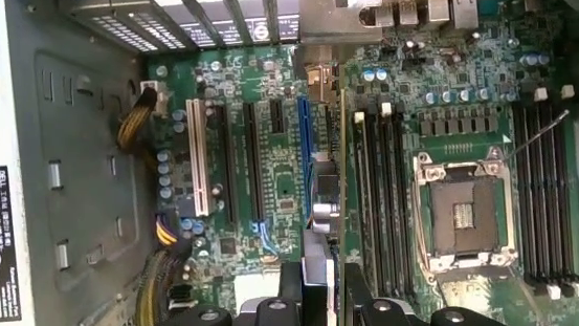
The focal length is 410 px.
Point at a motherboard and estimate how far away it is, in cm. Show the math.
Position in the image: (463, 211)
Endpoints: (158, 201), (576, 172)
Size in pixels = √((576 - 158)² + (201 - 172)²) = 419 px
True size ≈ 32.1 cm
Depth = focal length · true size / size in pixels = 410 · 32.1 / 419 = 31.4 cm
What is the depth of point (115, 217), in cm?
25.5
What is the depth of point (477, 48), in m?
0.313
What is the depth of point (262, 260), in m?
0.315
